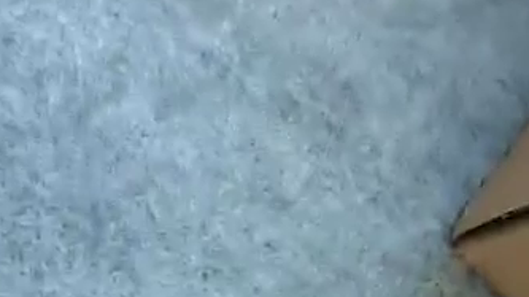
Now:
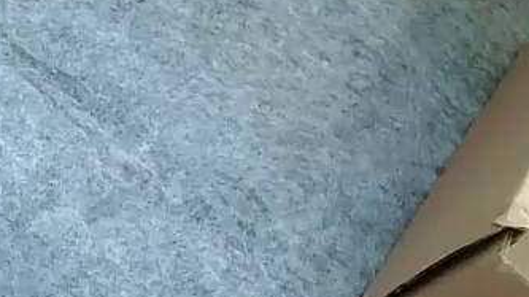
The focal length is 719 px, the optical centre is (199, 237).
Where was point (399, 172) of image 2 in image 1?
[525, 62]
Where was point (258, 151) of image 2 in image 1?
[358, 34]
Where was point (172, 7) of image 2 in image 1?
out of view
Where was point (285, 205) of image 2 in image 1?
[383, 101]
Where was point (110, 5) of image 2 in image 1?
out of view
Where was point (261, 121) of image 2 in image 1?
out of view
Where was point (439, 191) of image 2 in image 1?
out of view
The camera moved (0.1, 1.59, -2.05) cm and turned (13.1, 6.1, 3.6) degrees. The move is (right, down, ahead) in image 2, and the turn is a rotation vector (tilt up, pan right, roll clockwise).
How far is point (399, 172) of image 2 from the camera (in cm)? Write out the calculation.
Same point in image 1: (525, 62)
Lens distortion: small
With the camera's turn undone = (525, 62) rotated by (-13.1, -6.1, -3.6) degrees = (423, 217)
Disparity in y = 217 − 172 = 45 px
Pixels from centre = 217 − 237 = -20 px
Depth = (focal length × move down − pixels from centre × move ahead) ÷ disparity = (719 × 1.59 − (-20) × (-2.05)) ÷ 45 = (1143.21 − 41) ÷ 45 = 1102.21 ÷ 45 = 24.5 cm
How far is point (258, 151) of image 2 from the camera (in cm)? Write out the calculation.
Same point in image 1: (358, 34)
Lens distortion: small
With the camera's turn undone = (358, 34) rotated by (-13.1, -6.1, -3.6) degrees = (267, 199)
Disparity in y = 199 − 151 = 48 px
Pixels from centre = 199 − 237 = -38 px
Depth = (focal length × move down − pixels from centre × move ahead) ÷ disparity = (719 × 1.59 − (-38) × (-2.05)) ÷ 48 = (1143.21 − 77.9) ÷ 48 = 1065.31 ÷ 48 = 22.2 cm
